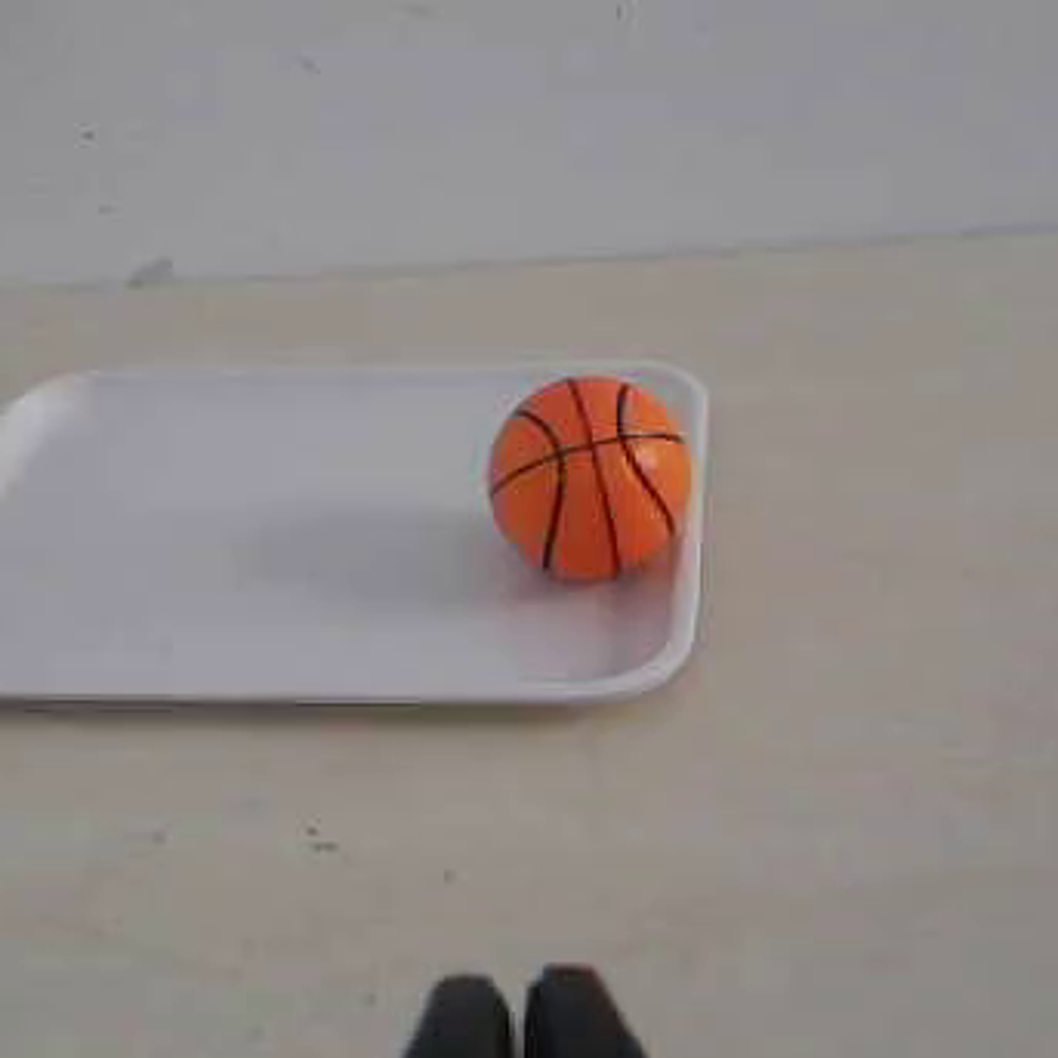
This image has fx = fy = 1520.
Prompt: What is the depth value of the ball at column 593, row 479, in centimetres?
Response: The ball at column 593, row 479 sits about 42.4cm away.

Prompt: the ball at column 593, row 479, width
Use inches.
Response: I'd say 2.3in.

